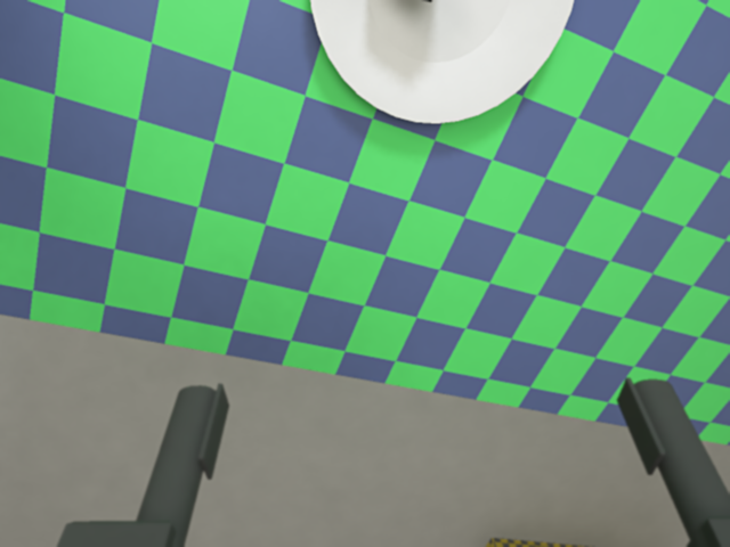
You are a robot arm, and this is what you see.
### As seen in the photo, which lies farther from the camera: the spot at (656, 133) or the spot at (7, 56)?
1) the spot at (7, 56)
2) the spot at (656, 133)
2) the spot at (656, 133)

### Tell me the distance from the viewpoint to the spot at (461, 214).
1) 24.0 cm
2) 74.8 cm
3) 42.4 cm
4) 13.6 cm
3) 42.4 cm

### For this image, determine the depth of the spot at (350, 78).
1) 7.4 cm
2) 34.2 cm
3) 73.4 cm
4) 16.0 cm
2) 34.2 cm

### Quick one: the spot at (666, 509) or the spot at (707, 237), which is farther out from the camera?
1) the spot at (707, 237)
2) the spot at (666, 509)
2) the spot at (666, 509)

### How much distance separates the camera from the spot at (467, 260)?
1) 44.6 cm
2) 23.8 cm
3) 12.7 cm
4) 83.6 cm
1) 44.6 cm

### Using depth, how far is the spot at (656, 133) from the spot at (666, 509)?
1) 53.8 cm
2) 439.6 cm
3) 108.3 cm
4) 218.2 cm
4) 218.2 cm

